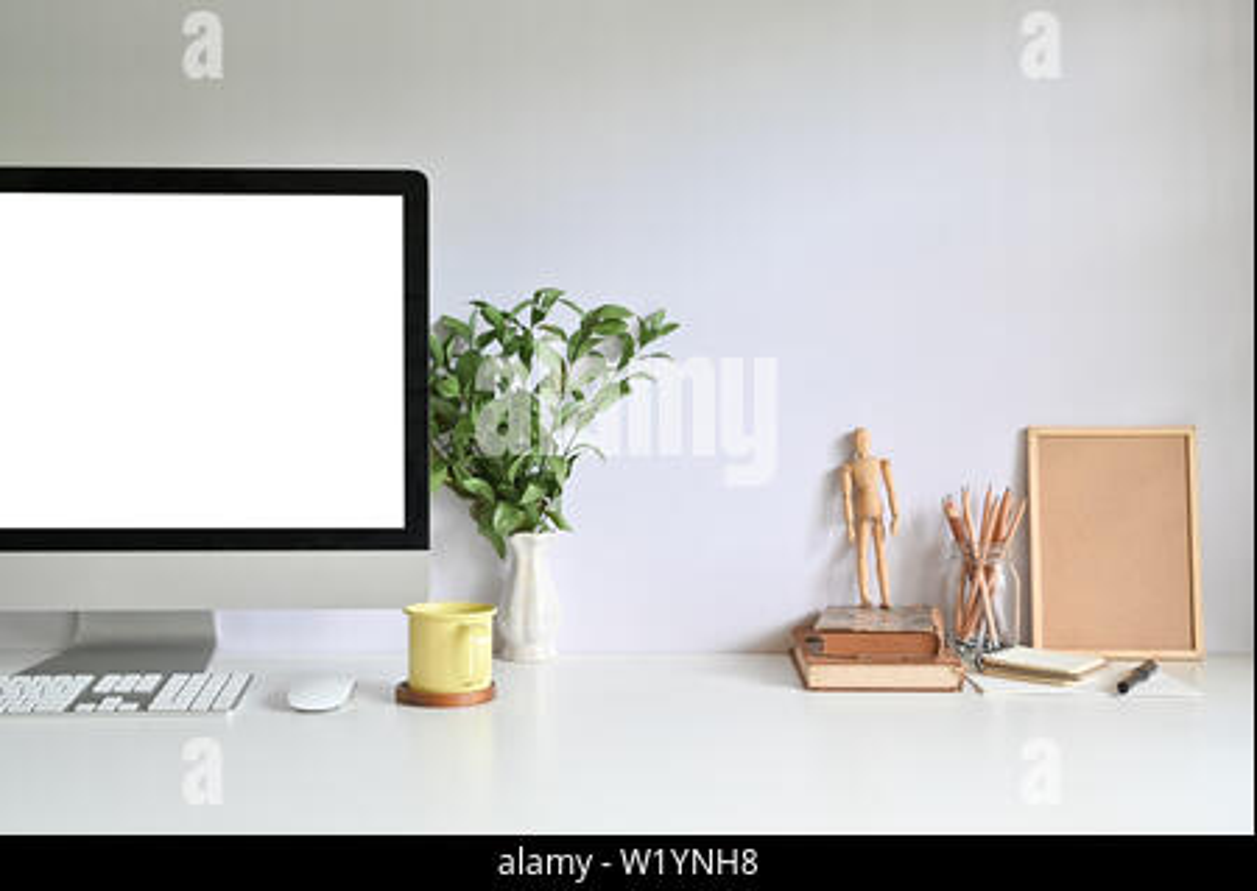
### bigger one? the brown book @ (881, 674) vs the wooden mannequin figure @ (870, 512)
the wooden mannequin figure

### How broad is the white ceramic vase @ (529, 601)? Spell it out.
six centimetres

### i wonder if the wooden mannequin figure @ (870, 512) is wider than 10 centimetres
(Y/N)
N

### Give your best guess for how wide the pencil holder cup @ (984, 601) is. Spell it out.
eight centimetres

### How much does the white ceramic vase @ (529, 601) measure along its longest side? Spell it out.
fourteen centimetres

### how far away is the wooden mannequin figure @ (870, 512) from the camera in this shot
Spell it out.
one hundred eighty-nine centimetres

